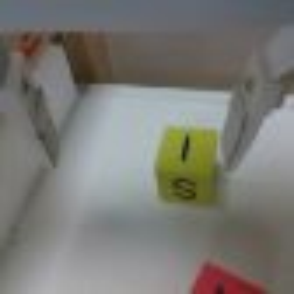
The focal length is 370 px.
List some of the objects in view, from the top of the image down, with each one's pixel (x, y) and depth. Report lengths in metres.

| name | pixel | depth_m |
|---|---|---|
| cardboard box | [33, 43] | 0.222 |
| yellow letter cube | [183, 169] | 0.210 |

